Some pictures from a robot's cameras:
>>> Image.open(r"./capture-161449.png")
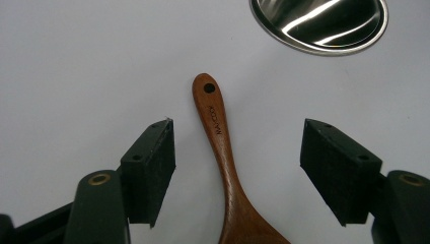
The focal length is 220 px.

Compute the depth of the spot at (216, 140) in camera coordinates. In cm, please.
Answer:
16.2
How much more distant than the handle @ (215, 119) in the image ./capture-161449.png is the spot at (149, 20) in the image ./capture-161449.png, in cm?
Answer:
5.6
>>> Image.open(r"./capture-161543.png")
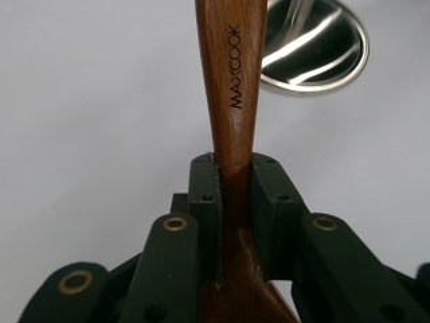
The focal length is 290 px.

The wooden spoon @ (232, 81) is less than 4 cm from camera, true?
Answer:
no
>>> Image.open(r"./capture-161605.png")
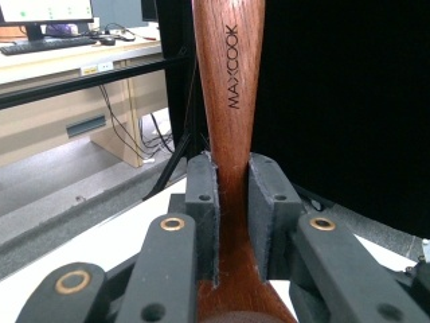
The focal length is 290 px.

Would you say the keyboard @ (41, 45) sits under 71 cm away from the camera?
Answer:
no
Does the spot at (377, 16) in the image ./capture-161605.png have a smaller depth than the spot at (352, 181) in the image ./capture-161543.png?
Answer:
no
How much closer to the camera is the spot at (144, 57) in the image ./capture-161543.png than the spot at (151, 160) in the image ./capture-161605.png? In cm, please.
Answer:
164.7
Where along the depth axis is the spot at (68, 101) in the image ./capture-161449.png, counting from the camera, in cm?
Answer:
18.5
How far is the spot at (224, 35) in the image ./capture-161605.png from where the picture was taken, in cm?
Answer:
8.5
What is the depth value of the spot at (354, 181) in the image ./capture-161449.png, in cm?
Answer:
6.9
